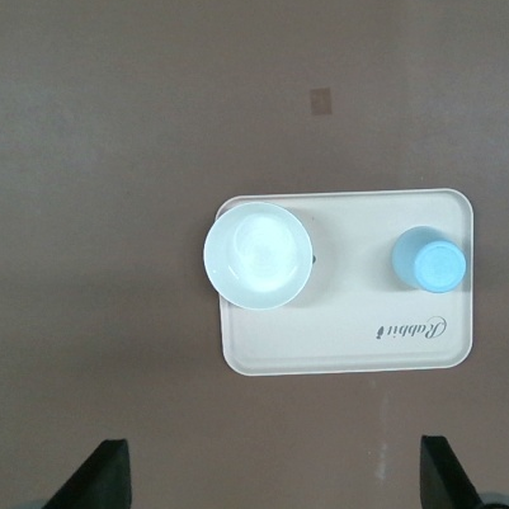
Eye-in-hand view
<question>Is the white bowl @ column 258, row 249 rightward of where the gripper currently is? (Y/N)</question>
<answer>N</answer>
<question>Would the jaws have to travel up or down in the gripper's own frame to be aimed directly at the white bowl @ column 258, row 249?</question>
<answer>up</answer>
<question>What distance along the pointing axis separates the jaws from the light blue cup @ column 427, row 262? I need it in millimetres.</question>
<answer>348 mm</answer>
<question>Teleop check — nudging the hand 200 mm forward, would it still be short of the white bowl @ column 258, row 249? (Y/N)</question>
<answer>Y</answer>
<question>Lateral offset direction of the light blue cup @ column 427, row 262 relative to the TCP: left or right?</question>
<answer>right</answer>
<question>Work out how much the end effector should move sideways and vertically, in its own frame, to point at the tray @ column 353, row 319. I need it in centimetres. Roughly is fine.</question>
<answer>right by 6 cm; down by 5 cm</answer>
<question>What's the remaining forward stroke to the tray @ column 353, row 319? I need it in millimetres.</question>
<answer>438 mm</answer>
